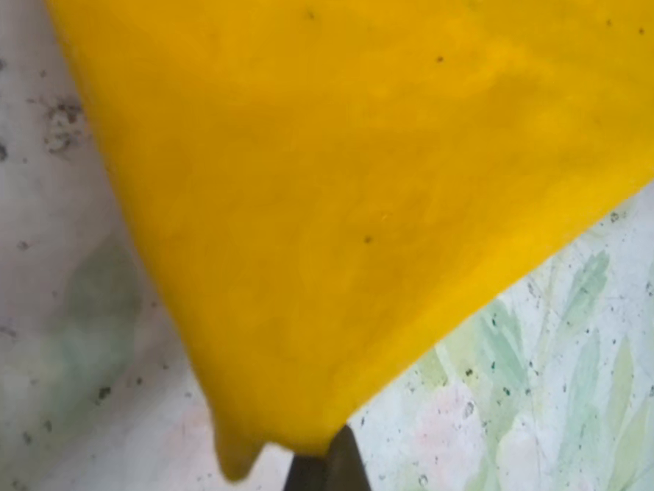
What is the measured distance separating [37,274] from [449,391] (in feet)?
0.426

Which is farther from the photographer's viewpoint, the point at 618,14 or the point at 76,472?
the point at 618,14

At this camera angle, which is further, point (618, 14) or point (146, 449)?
point (618, 14)

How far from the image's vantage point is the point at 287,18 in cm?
9.8

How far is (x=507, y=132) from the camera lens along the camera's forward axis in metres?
0.128

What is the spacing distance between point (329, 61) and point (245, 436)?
2.97 inches

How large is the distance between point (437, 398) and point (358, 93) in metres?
0.106

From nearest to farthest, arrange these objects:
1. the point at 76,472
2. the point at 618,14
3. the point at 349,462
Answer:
the point at 349,462 < the point at 76,472 < the point at 618,14

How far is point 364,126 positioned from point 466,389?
108mm

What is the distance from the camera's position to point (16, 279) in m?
0.098

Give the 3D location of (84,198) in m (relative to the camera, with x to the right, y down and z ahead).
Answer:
(-0.050, -0.009, 0.102)

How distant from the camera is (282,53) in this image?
3.92 inches

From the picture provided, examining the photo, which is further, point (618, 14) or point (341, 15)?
point (618, 14)

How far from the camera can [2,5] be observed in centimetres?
8.8

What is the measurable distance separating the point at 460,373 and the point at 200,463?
0.091 metres

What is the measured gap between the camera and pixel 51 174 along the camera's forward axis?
0.098 metres

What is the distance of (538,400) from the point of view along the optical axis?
20.6 cm

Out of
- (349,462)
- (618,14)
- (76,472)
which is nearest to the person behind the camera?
(349,462)

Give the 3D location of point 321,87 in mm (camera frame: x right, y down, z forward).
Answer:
(-1, -32, 103)

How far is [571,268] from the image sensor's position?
8.23 inches

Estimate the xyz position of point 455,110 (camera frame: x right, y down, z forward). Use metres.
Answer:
(0.031, -0.031, 0.118)

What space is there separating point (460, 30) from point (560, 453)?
0.585ft

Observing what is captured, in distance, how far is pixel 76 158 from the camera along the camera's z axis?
0.099 meters
